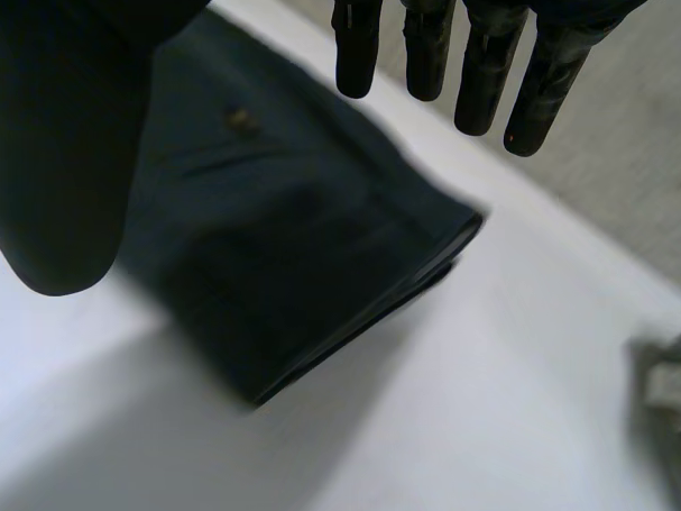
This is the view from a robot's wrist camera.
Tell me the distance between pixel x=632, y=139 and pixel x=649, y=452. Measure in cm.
42.3
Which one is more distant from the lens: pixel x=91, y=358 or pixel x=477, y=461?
pixel x=477, y=461
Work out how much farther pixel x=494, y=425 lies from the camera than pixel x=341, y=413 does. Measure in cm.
3.7
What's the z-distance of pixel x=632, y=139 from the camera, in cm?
54.6
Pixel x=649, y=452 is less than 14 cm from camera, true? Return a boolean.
False
